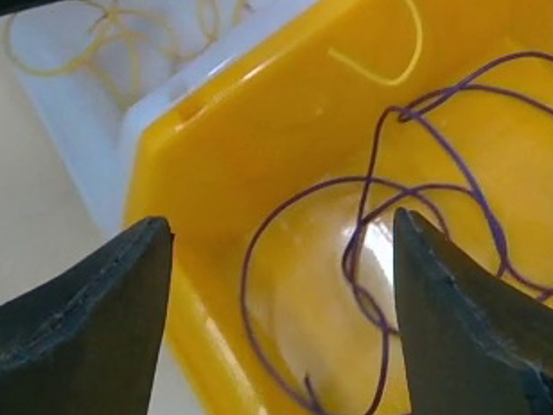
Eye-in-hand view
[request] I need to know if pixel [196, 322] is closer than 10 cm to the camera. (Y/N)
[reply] N
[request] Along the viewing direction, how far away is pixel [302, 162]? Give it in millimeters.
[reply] 255 mm
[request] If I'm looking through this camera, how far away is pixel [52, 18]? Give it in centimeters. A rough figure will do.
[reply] 29 cm
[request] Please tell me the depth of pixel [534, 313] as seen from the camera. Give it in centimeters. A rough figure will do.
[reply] 9 cm
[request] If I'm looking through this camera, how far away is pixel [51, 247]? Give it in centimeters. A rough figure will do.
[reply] 31 cm
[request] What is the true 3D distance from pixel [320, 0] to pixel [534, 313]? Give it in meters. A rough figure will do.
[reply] 0.14 m
